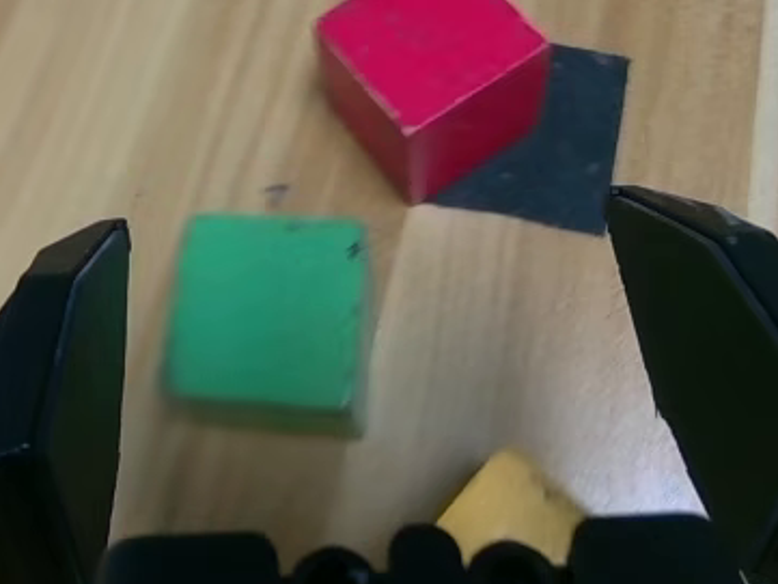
What gripper opening do I need for the green block? Report lengths in cm. No need to be exact. Don't use digits.
four centimetres
